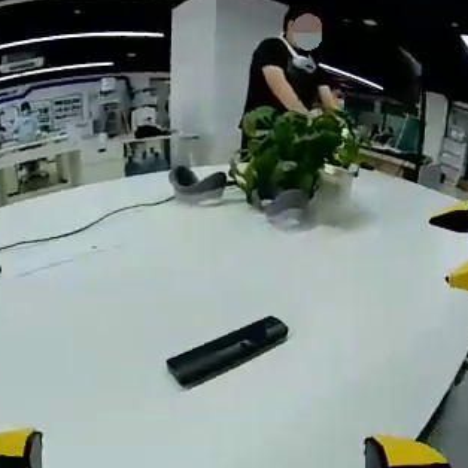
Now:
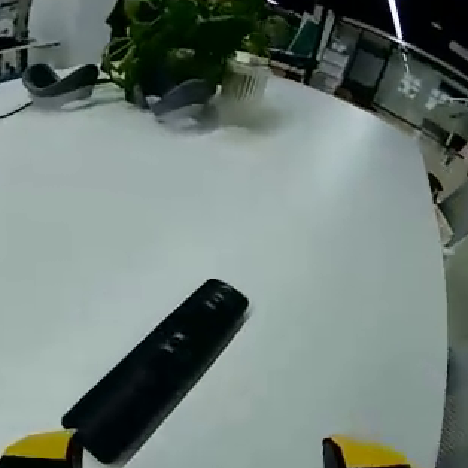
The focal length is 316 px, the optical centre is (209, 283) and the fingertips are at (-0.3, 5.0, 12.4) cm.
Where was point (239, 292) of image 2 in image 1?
[284, 325]
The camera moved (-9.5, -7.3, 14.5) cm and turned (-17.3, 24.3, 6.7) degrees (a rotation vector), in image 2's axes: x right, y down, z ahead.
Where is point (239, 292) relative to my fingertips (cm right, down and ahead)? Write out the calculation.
Match in image 1: (284, 325)
Lens distortion: small
Corrected for the turn = (284, 325) rotated by (17.3, -24.3, -6.7) degrees = (146, 227)
Parallax in x = 146 − 239 = -93 px
Pixels from centre = 146 − 209 = -63 px
Depth = (focal length × move right − pixels from centre × move ahead) ÷ parallax = (316 × (-9.5) − (-63) × 14.5) ÷ (-93) = (-3002 − (-913.5)) ÷ (-93) = -2088.5 ÷ (-93) = 22.5 cm
Right of the camera = (x − centre x) × depth ÷ focal length = (239 − 209) × 22.5 ÷ 316 = 2.1 cm
Down from the camera = (y − centre y) × depth ÷ focal length = (292 − 283) × 22.5 ÷ 316 = 0.6 cm
Offset = (right, down, depth) − fingertips = (2.1, 0.6, 22.5) − (-0.3, 5.0, 12.4) = (2.4, -4.4, 10.1) cm
Between the fingers? no
